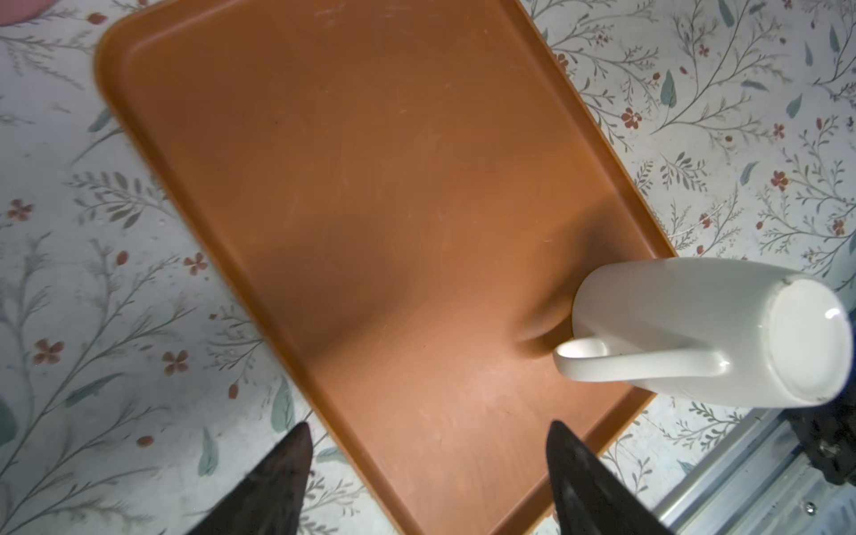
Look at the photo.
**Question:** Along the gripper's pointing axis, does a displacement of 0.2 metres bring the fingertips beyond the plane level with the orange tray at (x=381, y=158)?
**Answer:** yes

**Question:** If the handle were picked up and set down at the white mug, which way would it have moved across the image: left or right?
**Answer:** right

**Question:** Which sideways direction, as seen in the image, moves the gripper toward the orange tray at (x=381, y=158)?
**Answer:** left

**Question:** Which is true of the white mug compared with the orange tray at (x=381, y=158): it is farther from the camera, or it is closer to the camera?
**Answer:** closer

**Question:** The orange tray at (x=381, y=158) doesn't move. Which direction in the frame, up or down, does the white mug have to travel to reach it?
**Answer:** up

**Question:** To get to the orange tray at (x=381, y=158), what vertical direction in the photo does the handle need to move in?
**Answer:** up

